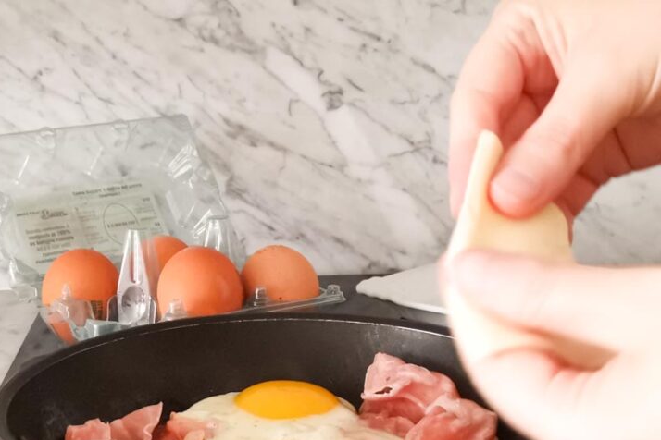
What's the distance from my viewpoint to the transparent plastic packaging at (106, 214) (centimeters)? approximately 84.2 centimetres
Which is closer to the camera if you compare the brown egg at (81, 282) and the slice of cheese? the slice of cheese
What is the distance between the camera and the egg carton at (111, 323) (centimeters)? approximately 74.2 centimetres
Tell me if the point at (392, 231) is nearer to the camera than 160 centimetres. yep
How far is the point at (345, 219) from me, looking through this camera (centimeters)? approximately 85.2 centimetres
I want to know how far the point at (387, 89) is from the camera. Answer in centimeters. approximately 81.2 centimetres
